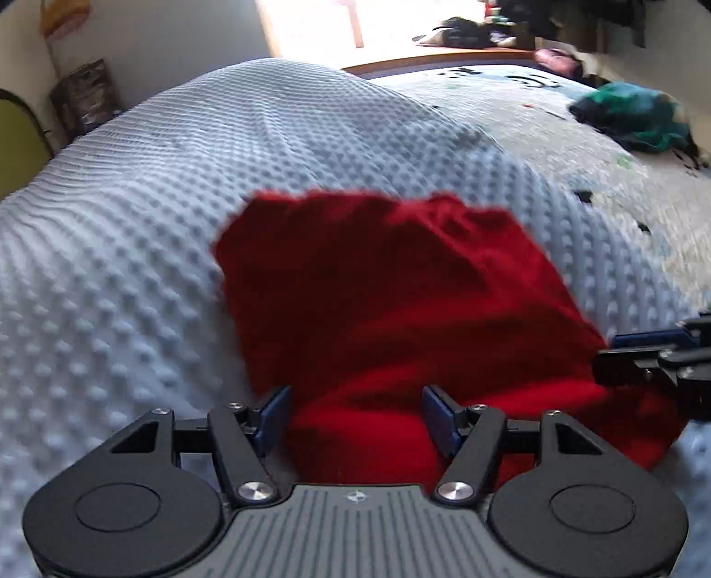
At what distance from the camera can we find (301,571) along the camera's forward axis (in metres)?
0.038

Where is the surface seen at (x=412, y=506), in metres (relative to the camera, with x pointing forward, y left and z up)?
(0.054, -0.011, -0.041)

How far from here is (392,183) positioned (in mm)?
288

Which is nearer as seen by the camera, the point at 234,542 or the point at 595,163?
the point at 234,542

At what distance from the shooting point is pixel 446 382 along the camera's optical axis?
161 mm

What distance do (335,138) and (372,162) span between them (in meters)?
0.071

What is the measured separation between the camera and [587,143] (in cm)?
46.8

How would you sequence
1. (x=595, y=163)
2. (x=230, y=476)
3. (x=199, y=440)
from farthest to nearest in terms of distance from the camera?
(x=595, y=163) > (x=199, y=440) > (x=230, y=476)

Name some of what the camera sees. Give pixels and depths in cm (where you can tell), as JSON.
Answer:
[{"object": "white patterned sheet", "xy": [605, 184], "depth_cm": 37.7}, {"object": "dark box", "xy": [85, 96]}, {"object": "red garment", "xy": [390, 288]}, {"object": "pale blue bumpy blanket", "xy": [147, 229]}]

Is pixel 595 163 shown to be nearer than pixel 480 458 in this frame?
No

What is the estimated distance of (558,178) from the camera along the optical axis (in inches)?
15.69

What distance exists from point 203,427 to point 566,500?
0.317ft

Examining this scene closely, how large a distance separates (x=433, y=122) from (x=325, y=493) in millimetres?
381

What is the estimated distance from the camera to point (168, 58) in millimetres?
1168

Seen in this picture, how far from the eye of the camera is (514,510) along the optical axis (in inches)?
1.93

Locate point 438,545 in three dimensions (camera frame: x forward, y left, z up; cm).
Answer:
(4.4, -1.4, -4.3)

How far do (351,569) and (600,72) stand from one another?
2232 mm

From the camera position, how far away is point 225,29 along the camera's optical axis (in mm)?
1179
